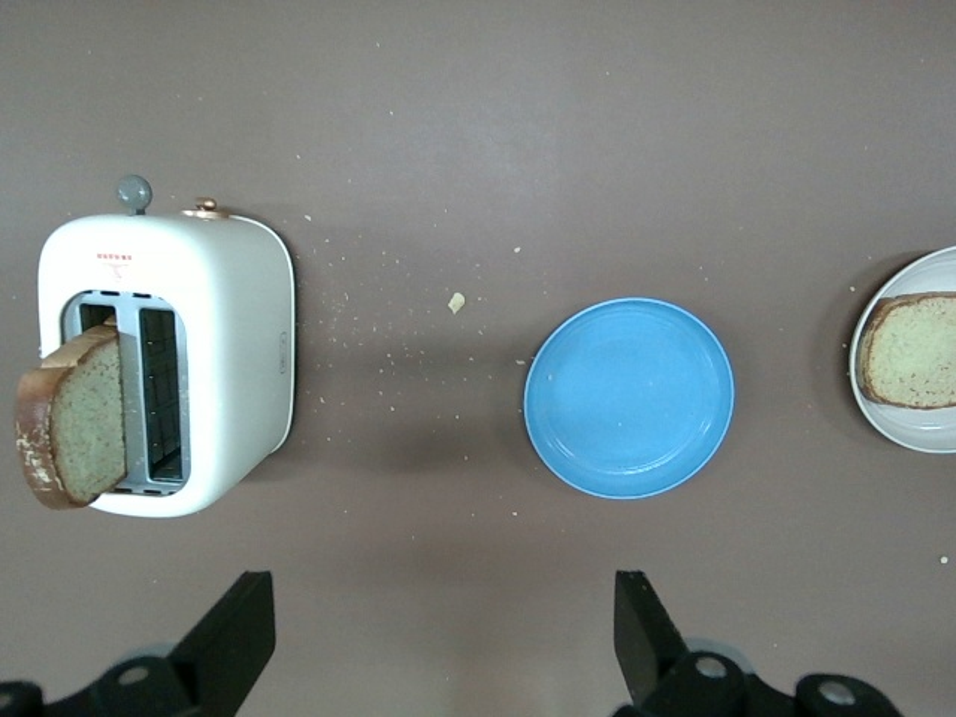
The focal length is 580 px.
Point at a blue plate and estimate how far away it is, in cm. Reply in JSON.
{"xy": [629, 389], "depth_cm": 56.2}
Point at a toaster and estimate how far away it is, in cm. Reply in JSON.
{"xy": [194, 283], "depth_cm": 39.2}
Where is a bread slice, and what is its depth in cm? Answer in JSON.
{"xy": [70, 444], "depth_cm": 36.0}
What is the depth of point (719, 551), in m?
0.605
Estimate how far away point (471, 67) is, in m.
0.504
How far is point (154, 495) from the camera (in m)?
0.427
